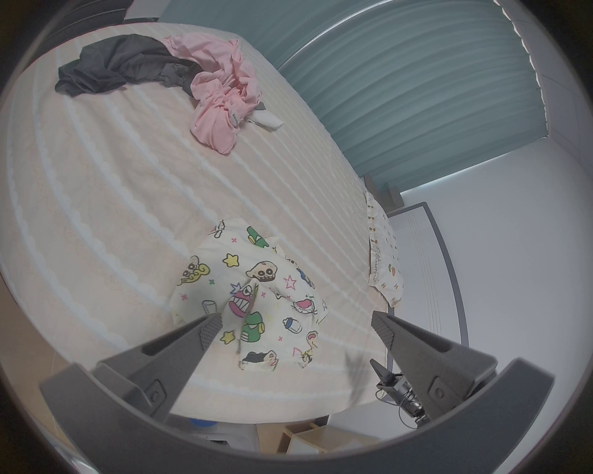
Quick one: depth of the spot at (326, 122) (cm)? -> I'd estimate 121.8 cm.
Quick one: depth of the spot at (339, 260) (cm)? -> That's 54.6 cm.
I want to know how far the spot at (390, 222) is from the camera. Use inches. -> Maybe 52.5 in.
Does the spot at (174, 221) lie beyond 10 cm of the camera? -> yes
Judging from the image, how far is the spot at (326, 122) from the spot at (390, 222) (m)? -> About 1.074 m apart.
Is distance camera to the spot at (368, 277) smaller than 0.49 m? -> no
